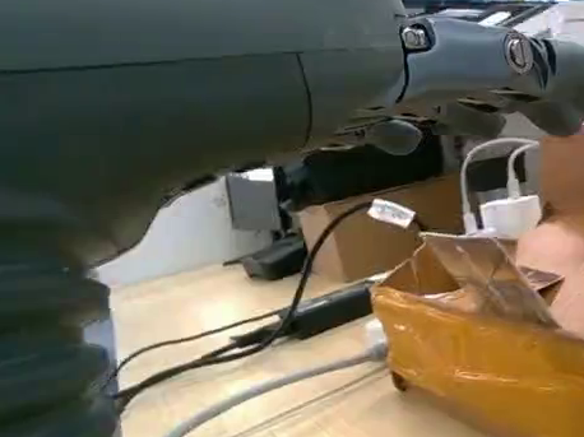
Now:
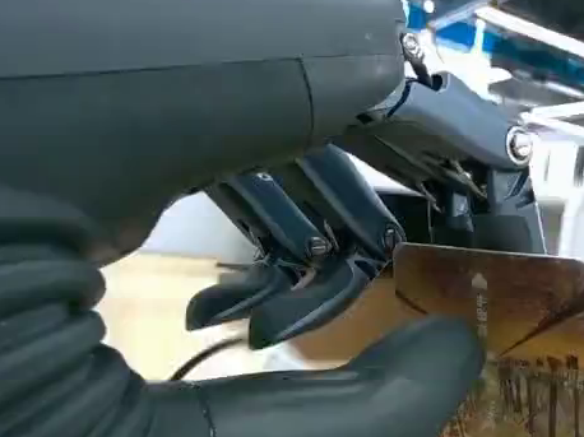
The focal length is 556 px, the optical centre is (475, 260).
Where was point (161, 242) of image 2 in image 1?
[164, 266]
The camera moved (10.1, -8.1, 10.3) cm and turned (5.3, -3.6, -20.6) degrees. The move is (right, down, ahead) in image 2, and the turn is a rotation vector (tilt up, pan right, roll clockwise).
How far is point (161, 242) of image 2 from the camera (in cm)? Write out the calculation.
Match in image 1: (164, 266)
Lens distortion: small
Corrected for the turn = (164, 266) rotated by (-5.3, 3.6, 20.6) degrees = (217, 215)
Shift in x = 217 - 161 = 56 px
Pixels from centre = 217 - 475 = -258 px
Depth = (focal length · move right - pixels from centre · move ahead) / shift = (556 · 10.1 - (-258) · 10.3) / 56 = (5615.6 - (-2657.4)) / 56 = 8273 / 56 = 147.7 cm
